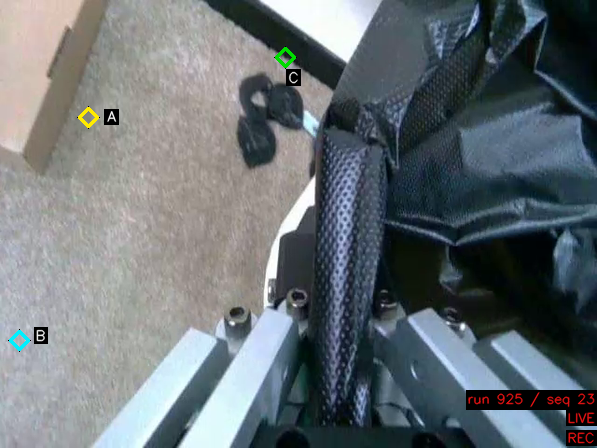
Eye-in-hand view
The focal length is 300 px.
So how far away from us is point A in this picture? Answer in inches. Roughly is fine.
14
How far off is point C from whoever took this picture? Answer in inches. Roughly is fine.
20
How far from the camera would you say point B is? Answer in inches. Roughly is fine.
12
